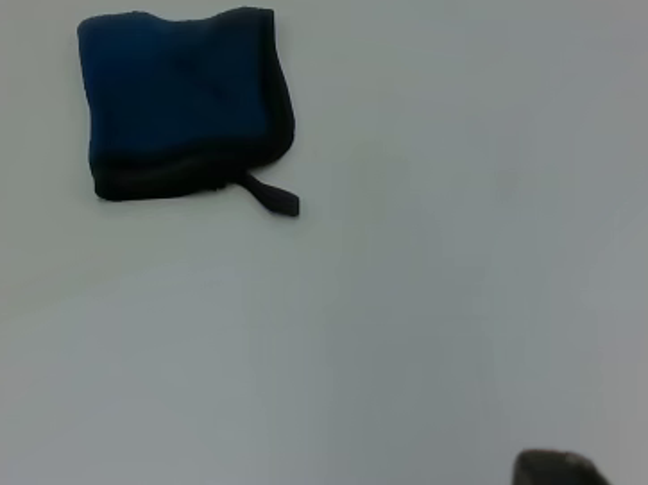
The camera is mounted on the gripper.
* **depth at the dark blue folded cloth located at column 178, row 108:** 574 mm
